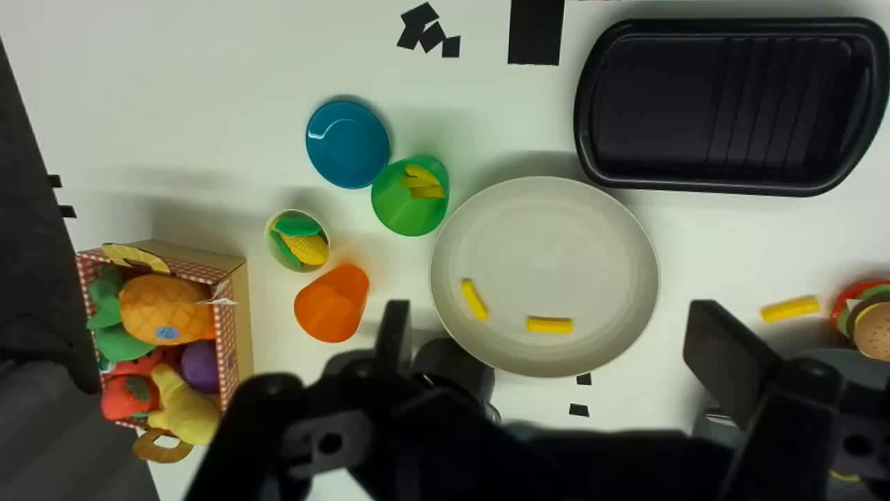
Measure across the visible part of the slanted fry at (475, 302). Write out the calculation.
Real size ≈ 5.7 cm
Endpoints: (462, 279), (485, 320)
Size in the image = √((485 − 462)² + (320 − 279)²) = 47 px
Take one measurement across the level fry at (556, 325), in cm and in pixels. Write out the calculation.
Real size ≈ 5.5 cm
Endpoints: (525, 324), (573, 326)
Size in the image = √((573 − 525)² + (326 − 324)²) = 48 px
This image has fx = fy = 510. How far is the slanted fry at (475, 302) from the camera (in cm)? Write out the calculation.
Distance = focal length × real size / size in the image = 510 × 5.7 / 47 = 61.9 cm
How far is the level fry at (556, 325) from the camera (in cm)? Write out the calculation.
Distance = focal length × real size / size in the image = 510 × 5.5 / 48 = 58.4 cm
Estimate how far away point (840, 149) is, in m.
0.460
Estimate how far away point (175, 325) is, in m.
0.564
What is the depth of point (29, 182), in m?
1.600
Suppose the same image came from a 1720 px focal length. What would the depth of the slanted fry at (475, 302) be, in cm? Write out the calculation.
Distance = focal length × real size / size in the image = 1720 × 5.7 / 47 = 208.6 cm
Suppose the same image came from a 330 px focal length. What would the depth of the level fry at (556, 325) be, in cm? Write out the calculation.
Distance = focal length × real size / size in the image = 330 × 5.5 / 48 = 37.8 cm
